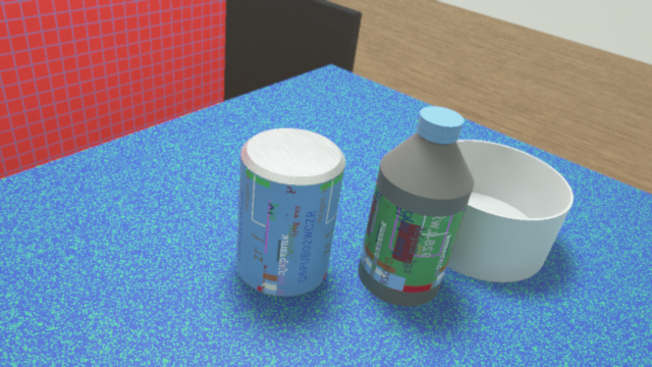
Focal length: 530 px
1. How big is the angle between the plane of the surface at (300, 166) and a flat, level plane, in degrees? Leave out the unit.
0
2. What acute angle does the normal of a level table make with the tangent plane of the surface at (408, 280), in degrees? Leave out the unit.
0
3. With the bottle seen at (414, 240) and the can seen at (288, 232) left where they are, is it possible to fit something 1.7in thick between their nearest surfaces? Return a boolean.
False
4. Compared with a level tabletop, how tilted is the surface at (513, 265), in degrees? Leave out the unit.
89
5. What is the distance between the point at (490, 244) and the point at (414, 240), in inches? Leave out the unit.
3.5
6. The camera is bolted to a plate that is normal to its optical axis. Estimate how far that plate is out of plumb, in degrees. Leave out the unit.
33
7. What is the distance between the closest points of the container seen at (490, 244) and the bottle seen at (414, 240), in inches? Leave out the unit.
0.3
